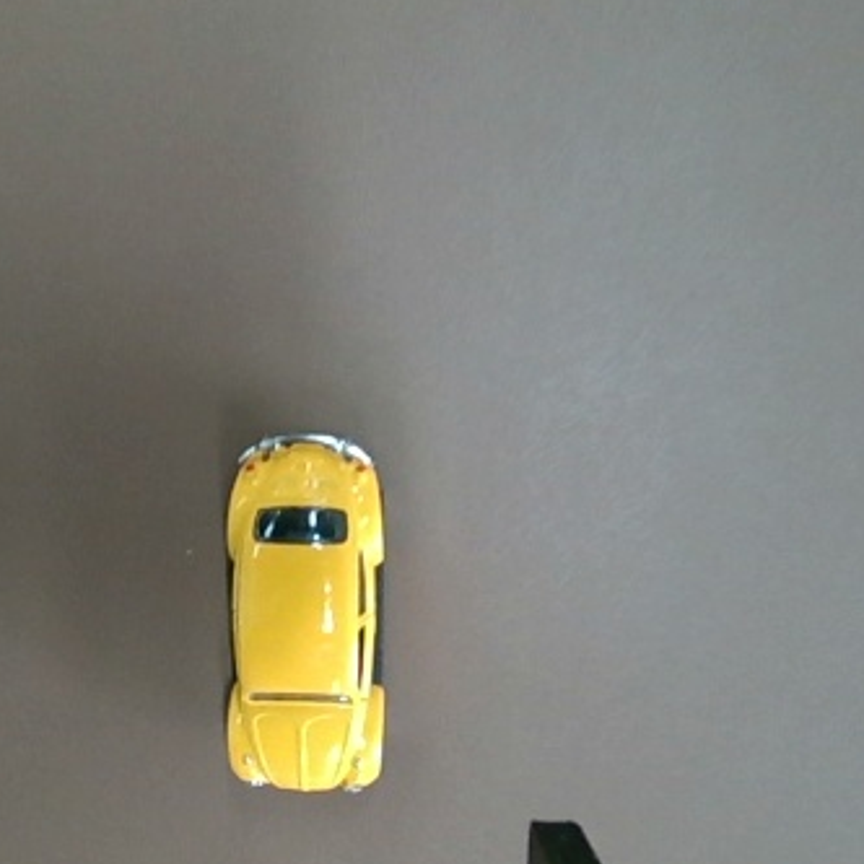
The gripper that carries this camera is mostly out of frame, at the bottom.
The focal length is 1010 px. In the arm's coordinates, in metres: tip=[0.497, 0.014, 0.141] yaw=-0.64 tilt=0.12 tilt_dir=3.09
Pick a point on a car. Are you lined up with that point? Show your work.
Car: at (304, 618)
Going straight down, the gripper lands at: (302, 621)
Error right in the image ≈ 0.001 m
Error up in the image ≈ 0.001 m
Image right, in the arm's axes = (cos(yaw), sin(yaw)) = (cos(-0.64), sin(-0.64)) = (0.802, -0.597)
Image up, in the arm's axes = (-sin(yaw), cos(yaw)) = (0.597, 0.802)
Move = error right × image right + error up × image up = 0.001 × (0.802, -0.597) + 0.001 × (0.597, 0.802) = (0.001, 0.000) m
Target = tip + move = (0.497, 0.014) + (0.001, 0.000) = (0.498, 0.014) m
Distance to move = √(0.001² + 0.000²) = 0.001 m
Lined up (within 0.02 m)? 0.001 < 0.02, so yes
